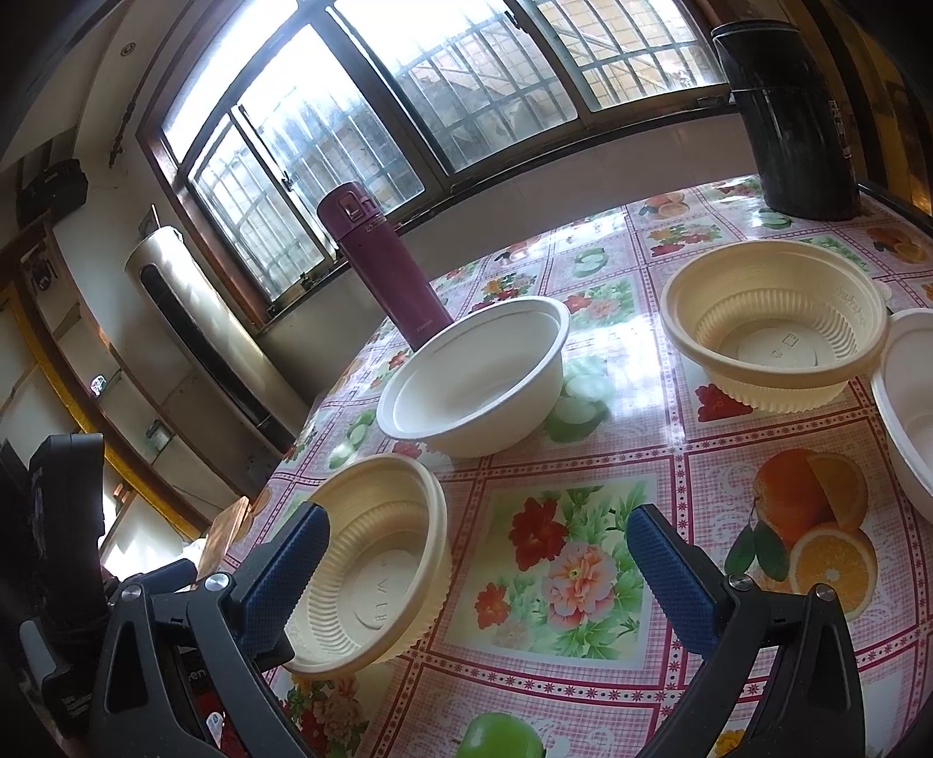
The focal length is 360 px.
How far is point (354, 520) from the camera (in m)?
0.237
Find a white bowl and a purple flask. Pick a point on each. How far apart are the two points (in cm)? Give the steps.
White bowl: at (484, 382), depth ~ 30.0 cm
Purple flask: at (348, 211), depth ~ 31.7 cm
Gap across the image ~ 22.8 cm
Depth gap = 31.7 - 30.0 = 1.7 cm
Distance = sqrt(gap across the image**2 + depth gap**2) = sqrt(22.8**2 + 1.7**2) = 22.9 cm
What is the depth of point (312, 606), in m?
0.192
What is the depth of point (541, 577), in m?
0.157
